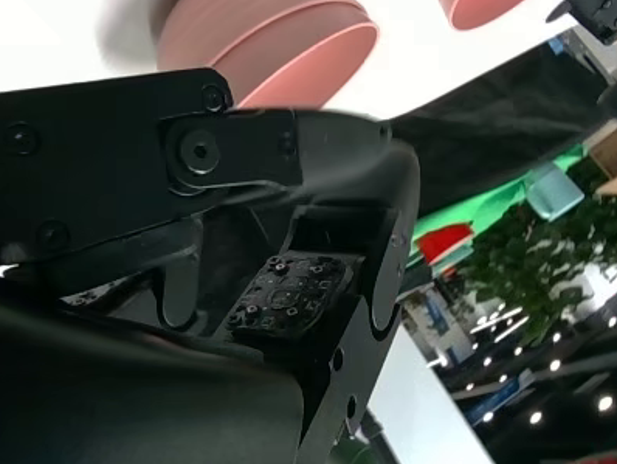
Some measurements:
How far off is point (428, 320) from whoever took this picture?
461.3 cm

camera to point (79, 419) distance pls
6.1 cm

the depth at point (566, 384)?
441.2 cm

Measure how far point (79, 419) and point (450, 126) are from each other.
99.4 cm

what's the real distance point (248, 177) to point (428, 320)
466.2 cm

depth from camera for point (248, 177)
9.2 cm

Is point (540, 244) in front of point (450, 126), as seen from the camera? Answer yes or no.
no

